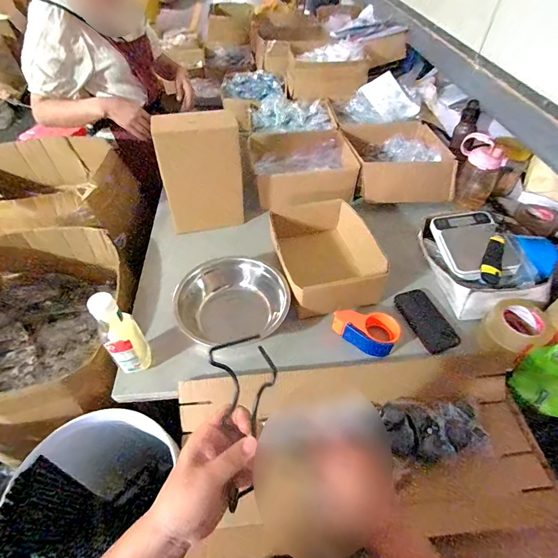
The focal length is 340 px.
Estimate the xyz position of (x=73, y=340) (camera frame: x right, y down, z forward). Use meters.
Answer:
(-0.562, 0.169, 0.925)

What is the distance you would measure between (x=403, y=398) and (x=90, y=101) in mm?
1211

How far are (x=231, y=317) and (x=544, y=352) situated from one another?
0.660 m

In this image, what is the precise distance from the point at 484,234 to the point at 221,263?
64.0cm

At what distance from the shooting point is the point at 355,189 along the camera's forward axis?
1088 mm

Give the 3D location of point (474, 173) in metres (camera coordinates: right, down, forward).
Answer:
(0.606, -0.328, 1.048)

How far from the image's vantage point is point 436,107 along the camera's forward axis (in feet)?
4.384

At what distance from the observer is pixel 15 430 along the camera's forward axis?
102.5cm

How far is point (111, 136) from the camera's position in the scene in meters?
1.231

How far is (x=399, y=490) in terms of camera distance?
1.946 ft

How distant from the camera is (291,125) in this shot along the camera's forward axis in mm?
1271

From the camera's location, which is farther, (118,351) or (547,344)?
(547,344)

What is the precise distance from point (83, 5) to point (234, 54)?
2.987ft

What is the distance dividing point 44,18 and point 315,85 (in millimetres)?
931

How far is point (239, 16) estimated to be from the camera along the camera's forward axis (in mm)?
1700

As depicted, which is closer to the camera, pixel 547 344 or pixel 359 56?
pixel 547 344

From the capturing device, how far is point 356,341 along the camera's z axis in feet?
2.393

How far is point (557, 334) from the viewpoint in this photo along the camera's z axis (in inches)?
27.00

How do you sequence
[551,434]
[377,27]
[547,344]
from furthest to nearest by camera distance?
[377,27]
[551,434]
[547,344]

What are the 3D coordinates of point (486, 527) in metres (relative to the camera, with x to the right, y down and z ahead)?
(0.397, 0.474, 0.646)

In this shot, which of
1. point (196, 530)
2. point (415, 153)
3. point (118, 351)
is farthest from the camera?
point (415, 153)

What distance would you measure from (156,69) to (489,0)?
1265 millimetres

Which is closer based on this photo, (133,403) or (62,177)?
(133,403)
